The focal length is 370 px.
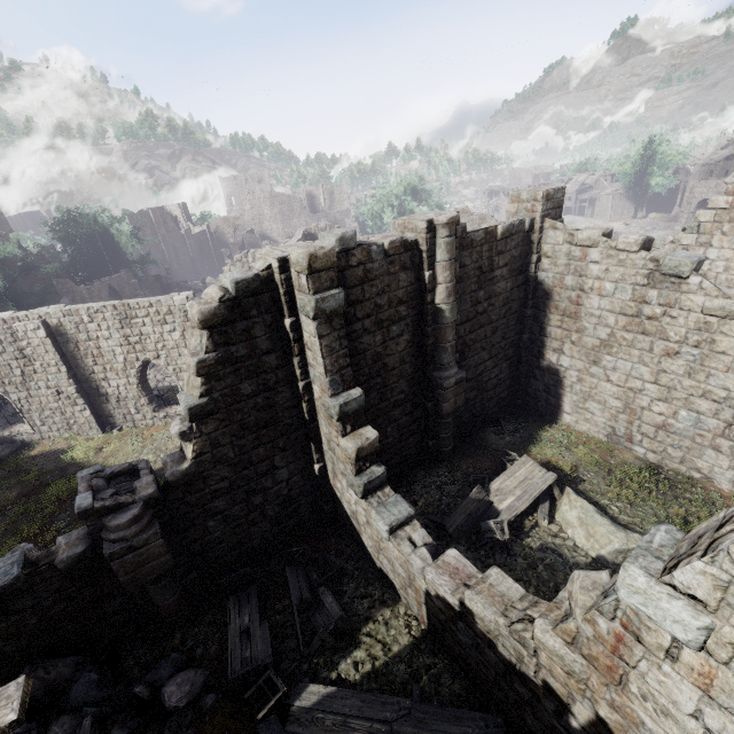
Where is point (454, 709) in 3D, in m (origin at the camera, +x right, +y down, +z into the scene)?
(1.62, 6.34, 6.80)

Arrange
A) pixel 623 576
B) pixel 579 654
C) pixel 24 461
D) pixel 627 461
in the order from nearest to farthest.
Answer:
pixel 623 576 < pixel 579 654 < pixel 627 461 < pixel 24 461

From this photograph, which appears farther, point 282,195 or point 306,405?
point 282,195

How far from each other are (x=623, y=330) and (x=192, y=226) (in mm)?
77961

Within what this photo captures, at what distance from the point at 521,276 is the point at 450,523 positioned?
8758 millimetres

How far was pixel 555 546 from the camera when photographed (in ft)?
31.9

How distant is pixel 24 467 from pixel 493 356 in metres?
21.8

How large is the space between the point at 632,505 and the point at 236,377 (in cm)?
1150

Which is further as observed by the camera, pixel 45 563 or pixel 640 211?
pixel 640 211

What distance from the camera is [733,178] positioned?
39.2ft

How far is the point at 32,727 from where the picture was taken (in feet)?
23.6

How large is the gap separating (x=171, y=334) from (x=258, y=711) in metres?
14.5

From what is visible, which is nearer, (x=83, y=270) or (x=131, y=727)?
(x=131, y=727)

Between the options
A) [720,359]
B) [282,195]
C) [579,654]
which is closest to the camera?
[579,654]

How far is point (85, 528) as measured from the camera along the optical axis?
8203 mm

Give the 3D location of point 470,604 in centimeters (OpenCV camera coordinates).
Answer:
(173, 396, 611)

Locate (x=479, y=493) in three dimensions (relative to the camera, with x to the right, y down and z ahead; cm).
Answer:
(341, 383, 1108)

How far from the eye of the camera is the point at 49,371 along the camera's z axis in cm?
1720

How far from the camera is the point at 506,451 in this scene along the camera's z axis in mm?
12742

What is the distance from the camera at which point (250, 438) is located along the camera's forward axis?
9.20 metres

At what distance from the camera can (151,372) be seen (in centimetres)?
2592

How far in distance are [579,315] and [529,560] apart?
7.92 meters

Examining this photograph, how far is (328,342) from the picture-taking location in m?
8.23
